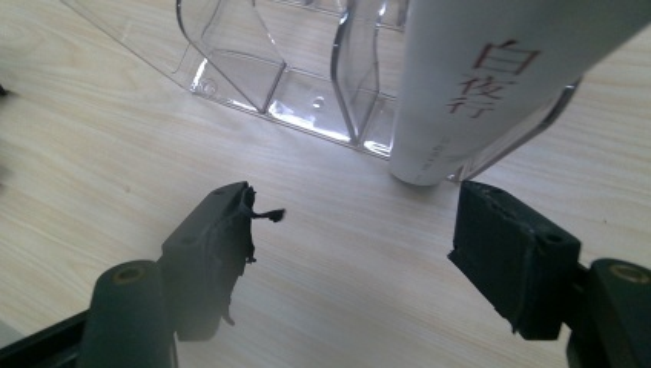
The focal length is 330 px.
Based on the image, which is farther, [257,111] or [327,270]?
[257,111]

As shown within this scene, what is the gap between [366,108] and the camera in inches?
9.57

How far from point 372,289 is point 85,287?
24.4 cm

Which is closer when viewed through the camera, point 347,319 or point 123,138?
point 347,319

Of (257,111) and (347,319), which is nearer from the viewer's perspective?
(347,319)

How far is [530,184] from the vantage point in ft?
0.73

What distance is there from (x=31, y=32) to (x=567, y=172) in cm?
50.2

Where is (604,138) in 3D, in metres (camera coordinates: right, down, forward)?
(0.185, -0.030, 0.218)

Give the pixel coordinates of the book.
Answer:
[476,85]

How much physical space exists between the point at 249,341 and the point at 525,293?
22.2cm

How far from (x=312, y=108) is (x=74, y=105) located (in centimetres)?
23.6

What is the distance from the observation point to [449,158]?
14.7 cm

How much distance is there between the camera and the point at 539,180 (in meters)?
0.22

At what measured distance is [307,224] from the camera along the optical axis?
0.25 m

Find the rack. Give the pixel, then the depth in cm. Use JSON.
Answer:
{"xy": [261, 69], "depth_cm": 27.8}

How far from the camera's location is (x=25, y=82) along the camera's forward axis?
1.095 feet

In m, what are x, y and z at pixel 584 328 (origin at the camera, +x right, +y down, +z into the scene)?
(0.051, 0.028, 0.065)

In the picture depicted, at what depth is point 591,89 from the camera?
225mm

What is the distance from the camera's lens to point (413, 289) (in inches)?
9.04
